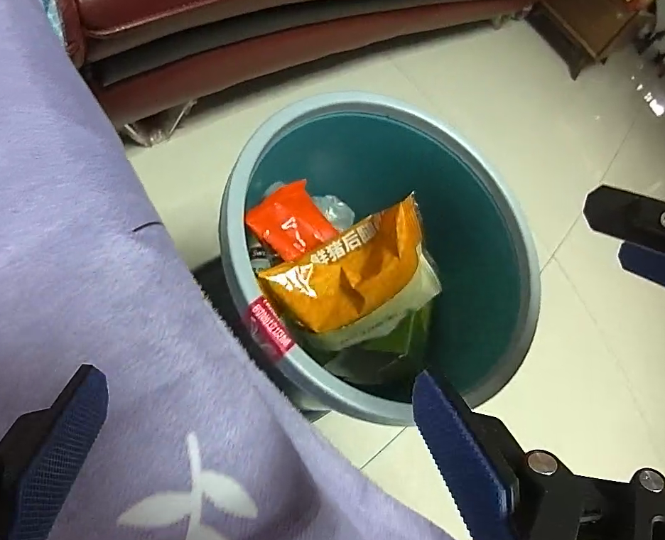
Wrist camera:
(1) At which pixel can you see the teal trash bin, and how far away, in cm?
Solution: [376, 113], 31.8 cm
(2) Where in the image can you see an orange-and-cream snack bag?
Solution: [341, 287]
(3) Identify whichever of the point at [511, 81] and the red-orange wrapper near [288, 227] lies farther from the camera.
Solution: the point at [511, 81]
